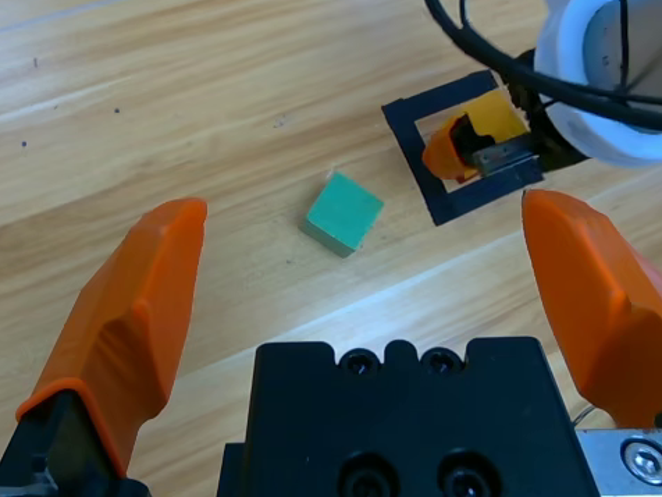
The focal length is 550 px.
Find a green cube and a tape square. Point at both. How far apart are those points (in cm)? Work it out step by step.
Green cube: pixel (344, 215), depth ~ 36.4 cm
Tape square: pixel (416, 151), depth ~ 42.8 cm
Offset in the image plane ~ 7.4 cm
Depth offset = 42.8 - 36.4 = 6.4 cm
Total distance = sqrt(offset in the image plane**2 + depth offset**2) = sqrt(7.4**2 + 6.4**2) = 9.8 cm
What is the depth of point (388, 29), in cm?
45.2
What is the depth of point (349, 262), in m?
0.398
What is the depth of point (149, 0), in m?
0.427
